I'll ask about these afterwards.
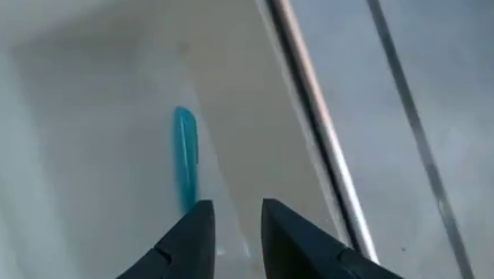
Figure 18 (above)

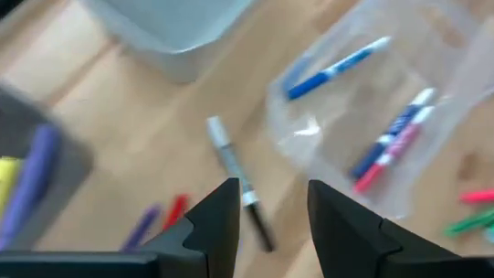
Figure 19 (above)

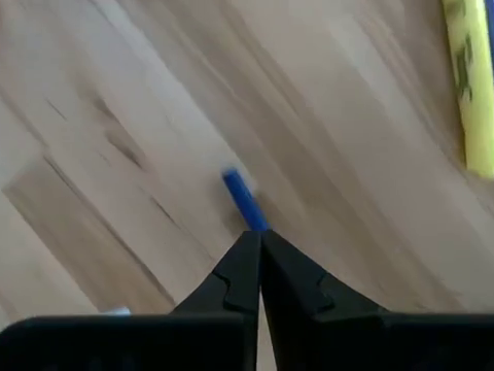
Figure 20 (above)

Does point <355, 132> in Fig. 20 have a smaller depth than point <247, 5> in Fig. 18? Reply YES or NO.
NO
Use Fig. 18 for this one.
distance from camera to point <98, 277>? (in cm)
19.0 centimetres
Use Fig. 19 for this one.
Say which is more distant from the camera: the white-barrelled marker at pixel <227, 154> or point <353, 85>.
point <353, 85>
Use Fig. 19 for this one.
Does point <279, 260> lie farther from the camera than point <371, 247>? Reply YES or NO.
YES
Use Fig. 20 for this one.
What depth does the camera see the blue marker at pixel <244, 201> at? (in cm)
20.3 centimetres
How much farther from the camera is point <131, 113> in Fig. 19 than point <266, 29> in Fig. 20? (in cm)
8.5 centimetres
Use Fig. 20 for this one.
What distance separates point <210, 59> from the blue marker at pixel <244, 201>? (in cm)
8.8 centimetres
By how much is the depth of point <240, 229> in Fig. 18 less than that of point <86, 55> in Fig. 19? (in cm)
5.5 centimetres
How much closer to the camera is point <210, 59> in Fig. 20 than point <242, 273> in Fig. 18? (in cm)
3.0 centimetres
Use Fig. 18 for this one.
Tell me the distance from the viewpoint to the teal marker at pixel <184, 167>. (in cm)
22.4 centimetres
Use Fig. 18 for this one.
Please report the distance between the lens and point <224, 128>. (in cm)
22.2 centimetres
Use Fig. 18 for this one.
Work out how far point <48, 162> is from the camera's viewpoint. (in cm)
18.9 centimetres
